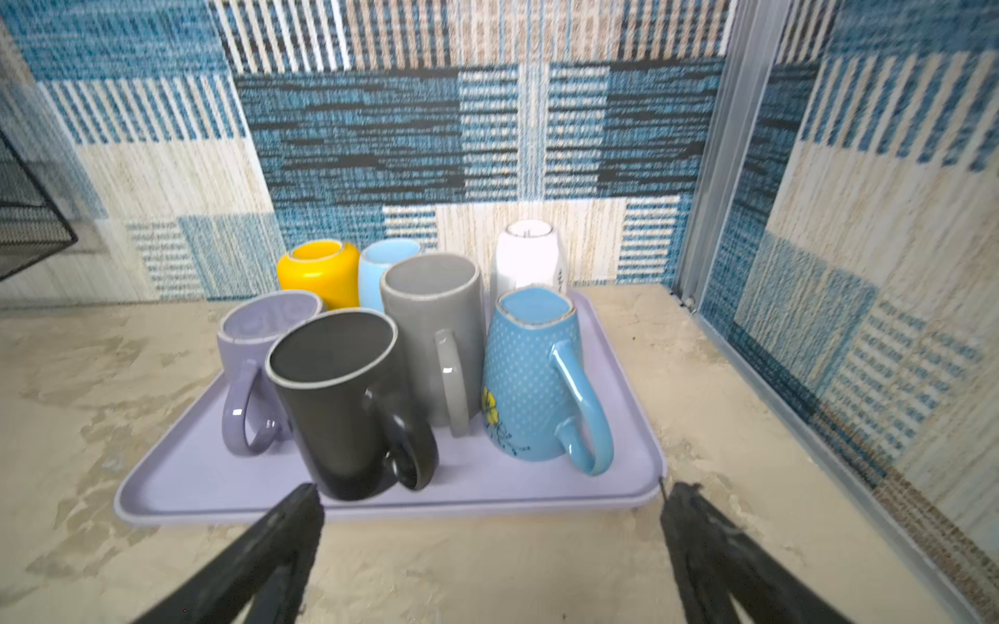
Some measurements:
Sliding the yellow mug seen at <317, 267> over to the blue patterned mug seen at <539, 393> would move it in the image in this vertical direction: down.
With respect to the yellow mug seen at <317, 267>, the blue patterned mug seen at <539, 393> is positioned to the right in the frame.
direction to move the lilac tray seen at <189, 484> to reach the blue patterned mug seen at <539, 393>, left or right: right
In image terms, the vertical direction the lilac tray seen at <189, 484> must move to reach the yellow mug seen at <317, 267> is up.
